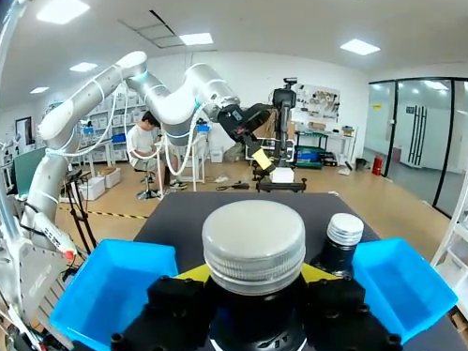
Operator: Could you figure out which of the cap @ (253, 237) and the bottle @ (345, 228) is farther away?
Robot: the bottle
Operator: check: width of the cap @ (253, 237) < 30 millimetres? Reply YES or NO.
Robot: NO
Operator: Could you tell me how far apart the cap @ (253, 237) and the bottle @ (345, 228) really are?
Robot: 5.8 inches
